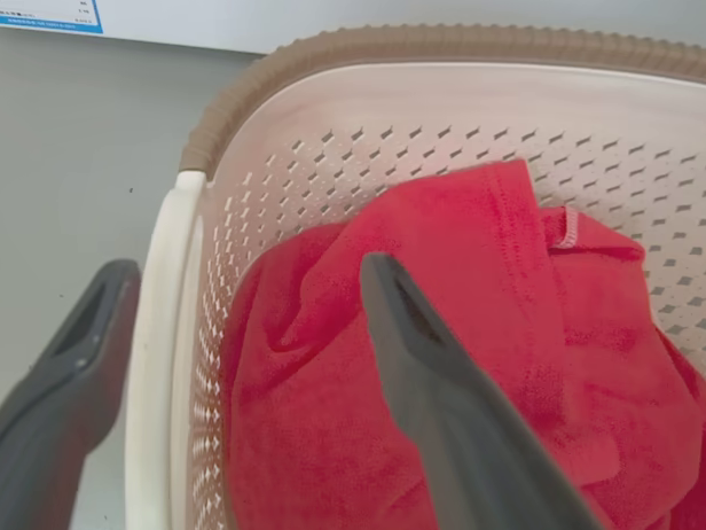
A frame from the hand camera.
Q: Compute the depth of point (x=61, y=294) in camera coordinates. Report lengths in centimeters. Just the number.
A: 29.6
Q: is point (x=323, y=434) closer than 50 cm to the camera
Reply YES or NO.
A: YES
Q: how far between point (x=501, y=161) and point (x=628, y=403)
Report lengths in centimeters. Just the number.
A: 12.4
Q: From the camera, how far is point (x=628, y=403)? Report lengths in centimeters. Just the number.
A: 28.0
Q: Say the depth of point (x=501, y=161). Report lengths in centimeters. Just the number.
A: 28.0
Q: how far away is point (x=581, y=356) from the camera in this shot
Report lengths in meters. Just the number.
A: 0.274
